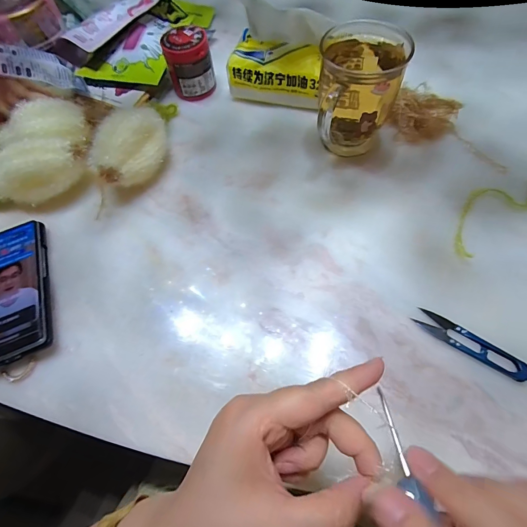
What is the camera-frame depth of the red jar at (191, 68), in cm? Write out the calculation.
Edge pixels: (180, 26), (198, 100)
Actual size parallel to the image plane ~ 10.8 cm
Size in the image = sqrt((198 - 180)**2 + (100 - 26)**2) = 76 px
Focal length ~ 340 px
Depth = focal length * actual size / size in the image = 340 * 10.8 / 76 = 48.3 cm
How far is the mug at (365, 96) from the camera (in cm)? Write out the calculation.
Edge pixels: (378, 21), (329, 151)
Actual size parallel to the image plane ~ 16.6 cm
Size in the image = sqrt((378 - 329)**2 + (151 - 21)**2) = 139 px
Depth = focal length * actual size / size in the image = 340 * 16.6 / 139 = 40.6 cm
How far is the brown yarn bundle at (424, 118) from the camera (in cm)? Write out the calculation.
Edge pixels: (394, 105), (452, 128)
Actual size parallel to the image plane ~ 8.0 cm
Size in the image = sqrt((452 - 394)**2 + (128 - 105)**2) = 62 px
Depth = focal length * actual size / size in the image = 340 * 8.0 / 62 = 43.9 cm
